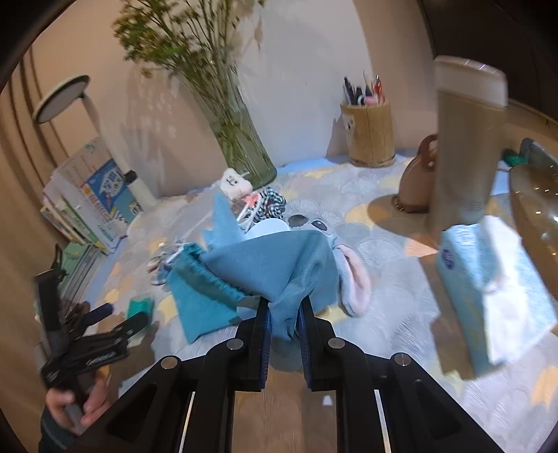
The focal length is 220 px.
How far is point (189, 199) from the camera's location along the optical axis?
473 millimetres

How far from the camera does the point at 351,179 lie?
0.327m

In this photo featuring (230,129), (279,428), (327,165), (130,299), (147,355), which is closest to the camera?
(279,428)

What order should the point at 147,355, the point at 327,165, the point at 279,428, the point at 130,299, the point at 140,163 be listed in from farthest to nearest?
the point at 140,163 → the point at 327,165 → the point at 130,299 → the point at 147,355 → the point at 279,428

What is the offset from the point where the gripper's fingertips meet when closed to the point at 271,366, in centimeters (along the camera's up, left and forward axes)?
(-7.2, 1.0, 4.5)

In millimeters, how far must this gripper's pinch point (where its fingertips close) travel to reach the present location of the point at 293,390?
90

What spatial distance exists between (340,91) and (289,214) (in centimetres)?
26.6

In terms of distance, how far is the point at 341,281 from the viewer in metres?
0.194

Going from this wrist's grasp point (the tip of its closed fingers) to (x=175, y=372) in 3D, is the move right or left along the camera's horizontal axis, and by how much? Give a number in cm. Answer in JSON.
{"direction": "left", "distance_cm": 3.7}

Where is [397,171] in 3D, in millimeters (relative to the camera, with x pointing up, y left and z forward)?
(125, -193, 308)

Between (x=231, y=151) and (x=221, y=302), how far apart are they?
0.295 metres

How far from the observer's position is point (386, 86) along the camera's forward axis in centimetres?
28.9

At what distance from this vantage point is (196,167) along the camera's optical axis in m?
0.486

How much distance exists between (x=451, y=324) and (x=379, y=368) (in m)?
0.143

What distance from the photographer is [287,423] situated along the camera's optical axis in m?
0.133

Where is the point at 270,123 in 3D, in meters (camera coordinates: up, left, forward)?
(0.251, 0.023, 0.390)

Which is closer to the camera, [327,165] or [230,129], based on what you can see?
[230,129]

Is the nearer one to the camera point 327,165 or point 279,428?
point 279,428

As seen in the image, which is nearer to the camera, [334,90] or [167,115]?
[334,90]

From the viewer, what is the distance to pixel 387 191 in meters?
0.283

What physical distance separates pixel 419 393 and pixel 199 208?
458 mm

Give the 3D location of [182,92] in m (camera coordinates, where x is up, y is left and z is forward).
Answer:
(0.331, 0.213, 0.339)

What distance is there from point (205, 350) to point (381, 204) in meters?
0.285

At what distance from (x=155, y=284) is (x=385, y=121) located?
46.0 cm

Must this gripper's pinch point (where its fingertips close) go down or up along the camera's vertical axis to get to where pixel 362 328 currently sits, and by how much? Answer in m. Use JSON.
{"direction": "down", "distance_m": 0.037}

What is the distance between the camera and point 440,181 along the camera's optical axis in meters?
0.161

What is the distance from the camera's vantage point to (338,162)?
0.394 metres
